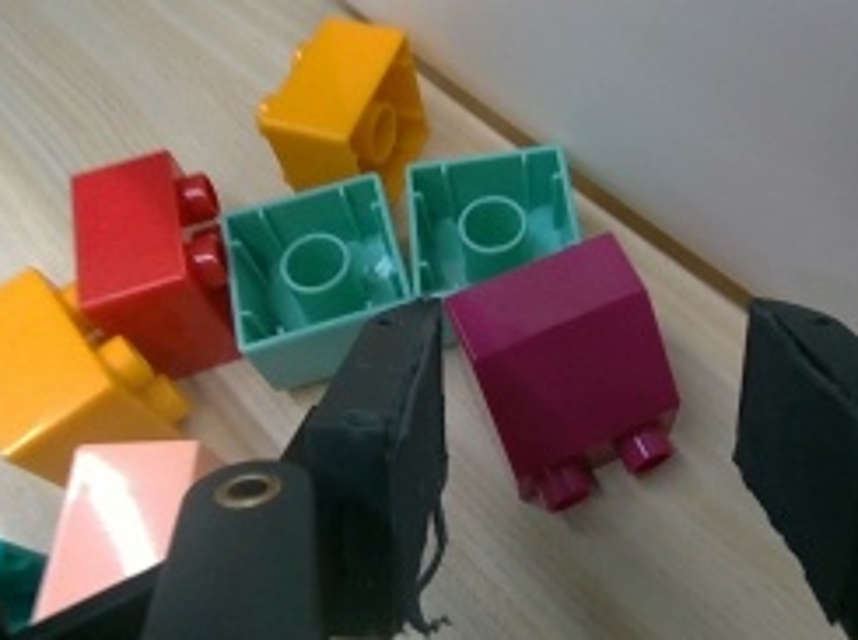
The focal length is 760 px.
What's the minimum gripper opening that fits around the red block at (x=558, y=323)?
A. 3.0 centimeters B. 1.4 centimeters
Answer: A. 3.0 centimeters
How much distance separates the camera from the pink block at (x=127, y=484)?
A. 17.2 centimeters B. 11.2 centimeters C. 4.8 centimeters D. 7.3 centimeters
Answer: B. 11.2 centimeters
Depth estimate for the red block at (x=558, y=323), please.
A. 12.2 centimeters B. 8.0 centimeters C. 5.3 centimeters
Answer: A. 12.2 centimeters
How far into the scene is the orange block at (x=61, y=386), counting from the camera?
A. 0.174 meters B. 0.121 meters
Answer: B. 0.121 meters
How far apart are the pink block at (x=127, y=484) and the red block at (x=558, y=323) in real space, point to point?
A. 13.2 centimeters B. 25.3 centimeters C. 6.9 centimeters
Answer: C. 6.9 centimeters
